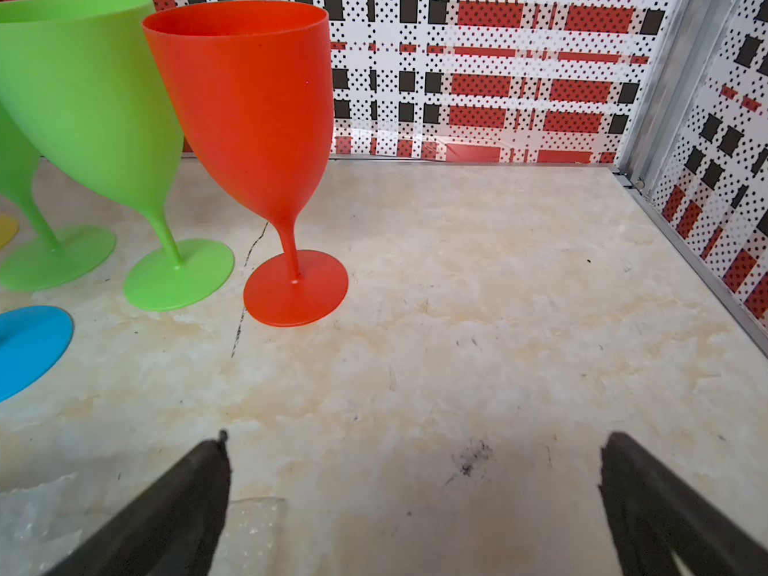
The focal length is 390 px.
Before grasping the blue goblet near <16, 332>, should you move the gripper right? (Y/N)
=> N
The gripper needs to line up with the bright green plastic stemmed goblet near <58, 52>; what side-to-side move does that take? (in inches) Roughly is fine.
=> 6 in left
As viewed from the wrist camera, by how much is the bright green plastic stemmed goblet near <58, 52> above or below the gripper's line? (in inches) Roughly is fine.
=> 3 in up
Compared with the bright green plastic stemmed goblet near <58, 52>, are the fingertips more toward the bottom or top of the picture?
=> bottom
